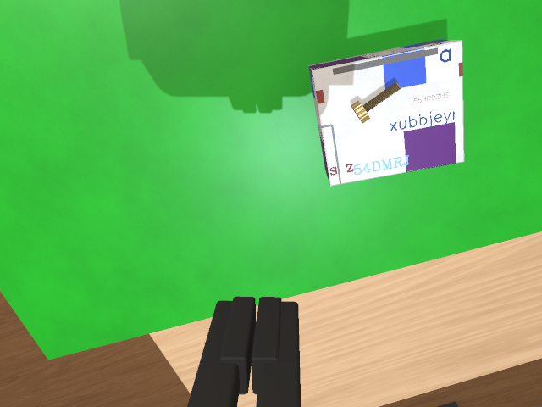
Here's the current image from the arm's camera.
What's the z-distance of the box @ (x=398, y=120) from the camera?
Depth: 22.7 cm.
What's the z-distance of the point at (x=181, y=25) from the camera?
Depth: 24.5 cm.
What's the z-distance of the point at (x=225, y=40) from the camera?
Depth: 24.7 cm.
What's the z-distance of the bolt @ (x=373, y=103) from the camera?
Depth: 21.6 cm.
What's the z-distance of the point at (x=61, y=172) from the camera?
Depth: 28.4 cm.
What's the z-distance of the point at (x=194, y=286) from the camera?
Depth: 31.8 cm.
